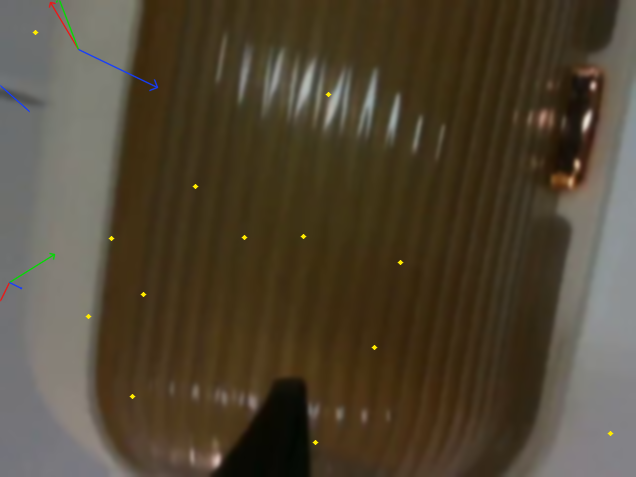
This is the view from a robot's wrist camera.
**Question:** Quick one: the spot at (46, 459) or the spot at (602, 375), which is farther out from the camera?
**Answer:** Probably the spot at (46, 459).

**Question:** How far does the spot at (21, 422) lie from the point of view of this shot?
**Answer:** I'd estimate 51.1 centimeters.

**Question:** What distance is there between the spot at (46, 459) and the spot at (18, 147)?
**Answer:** I'd say 27.3 centimeters.

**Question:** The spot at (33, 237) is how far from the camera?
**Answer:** Estimated at 48.2 centimeters.

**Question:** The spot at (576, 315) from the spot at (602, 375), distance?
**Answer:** The distance is about 3.5 centimeters.

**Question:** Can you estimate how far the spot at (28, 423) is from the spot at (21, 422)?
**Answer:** approx 0.7 centimeters

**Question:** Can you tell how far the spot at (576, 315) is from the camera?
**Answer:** The spot at (576, 315) sits about 35.3 centimeters away.

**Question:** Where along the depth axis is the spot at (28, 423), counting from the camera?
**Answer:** I'd estimate 51.7 centimeters.

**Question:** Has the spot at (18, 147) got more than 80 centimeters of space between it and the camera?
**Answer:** No.

